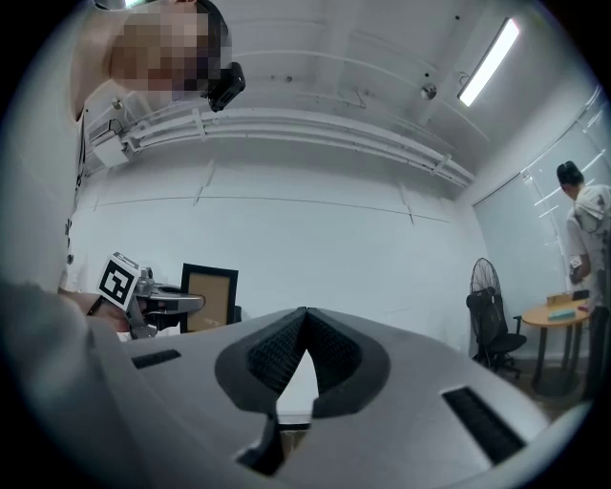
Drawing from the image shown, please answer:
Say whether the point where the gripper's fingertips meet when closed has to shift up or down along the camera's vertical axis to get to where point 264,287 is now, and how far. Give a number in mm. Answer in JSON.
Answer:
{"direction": "down", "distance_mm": 325}

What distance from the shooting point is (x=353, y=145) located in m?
1.396

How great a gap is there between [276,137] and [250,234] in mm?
1072

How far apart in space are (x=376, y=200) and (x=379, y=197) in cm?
8.2

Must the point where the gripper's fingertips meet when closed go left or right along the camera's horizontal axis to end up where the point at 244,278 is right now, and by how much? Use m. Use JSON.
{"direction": "left", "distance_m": 0.498}

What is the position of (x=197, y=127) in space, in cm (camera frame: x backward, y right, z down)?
(-114.9, -125.0, -129.9)

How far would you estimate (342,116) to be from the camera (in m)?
1.463

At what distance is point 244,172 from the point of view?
1.509m

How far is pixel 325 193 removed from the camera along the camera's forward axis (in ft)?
5.049

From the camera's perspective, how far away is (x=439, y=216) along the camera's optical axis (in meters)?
1.765

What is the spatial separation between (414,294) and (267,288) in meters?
1.466

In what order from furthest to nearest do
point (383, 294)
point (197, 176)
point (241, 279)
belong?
point (197, 176), point (383, 294), point (241, 279)

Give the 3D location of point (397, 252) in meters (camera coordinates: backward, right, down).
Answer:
(-1.401, 0.981, 0.125)

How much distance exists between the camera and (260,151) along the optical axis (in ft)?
5.483

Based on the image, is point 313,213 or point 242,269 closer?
point 242,269

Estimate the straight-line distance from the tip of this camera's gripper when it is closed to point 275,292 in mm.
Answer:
1087

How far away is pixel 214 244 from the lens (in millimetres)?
1164

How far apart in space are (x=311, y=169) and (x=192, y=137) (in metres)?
1.549

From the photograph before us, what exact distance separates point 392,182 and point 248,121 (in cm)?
199.6

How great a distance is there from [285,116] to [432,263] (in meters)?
2.316

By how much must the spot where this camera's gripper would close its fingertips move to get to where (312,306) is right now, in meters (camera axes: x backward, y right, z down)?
(-0.999, 0.056, 0.473)

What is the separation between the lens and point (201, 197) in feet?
4.316

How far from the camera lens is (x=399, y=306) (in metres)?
1.194

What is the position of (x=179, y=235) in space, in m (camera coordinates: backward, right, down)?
(-1.137, -1.244, -0.055)

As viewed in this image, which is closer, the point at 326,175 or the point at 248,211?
the point at 248,211

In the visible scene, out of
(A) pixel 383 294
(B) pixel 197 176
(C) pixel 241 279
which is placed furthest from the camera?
(B) pixel 197 176
